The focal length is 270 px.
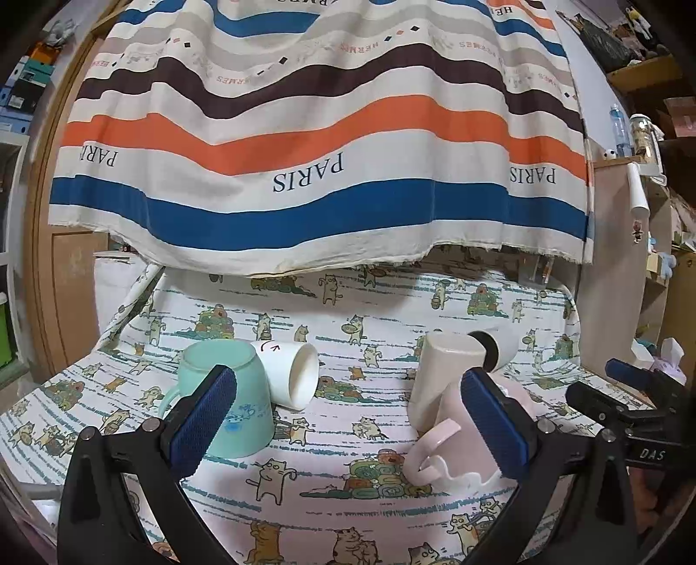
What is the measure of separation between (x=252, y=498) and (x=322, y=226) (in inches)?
12.49

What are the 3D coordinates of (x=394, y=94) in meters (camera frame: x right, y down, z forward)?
(0.072, -0.296, 0.318)

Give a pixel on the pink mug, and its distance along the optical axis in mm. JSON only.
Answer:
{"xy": [452, 438], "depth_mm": 167}

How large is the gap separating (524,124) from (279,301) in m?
0.645

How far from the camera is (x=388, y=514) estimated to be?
150mm

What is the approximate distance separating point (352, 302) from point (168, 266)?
329mm

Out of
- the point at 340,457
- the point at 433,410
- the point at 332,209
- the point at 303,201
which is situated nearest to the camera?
the point at 340,457

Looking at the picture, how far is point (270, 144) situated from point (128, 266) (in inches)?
14.53

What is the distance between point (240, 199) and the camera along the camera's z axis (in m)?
0.382

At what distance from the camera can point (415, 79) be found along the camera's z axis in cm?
31.0

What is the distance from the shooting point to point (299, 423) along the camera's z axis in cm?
25.9

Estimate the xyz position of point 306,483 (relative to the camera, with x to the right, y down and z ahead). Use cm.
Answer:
(-3.3, 16.1, 17.9)

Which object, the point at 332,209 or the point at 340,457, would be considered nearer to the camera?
the point at 340,457

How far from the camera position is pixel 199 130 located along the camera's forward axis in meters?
0.355

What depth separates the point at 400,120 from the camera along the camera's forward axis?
1.053 feet

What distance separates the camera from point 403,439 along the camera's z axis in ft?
0.809

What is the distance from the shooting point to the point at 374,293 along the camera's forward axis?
454mm

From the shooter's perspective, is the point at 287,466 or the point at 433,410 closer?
the point at 287,466
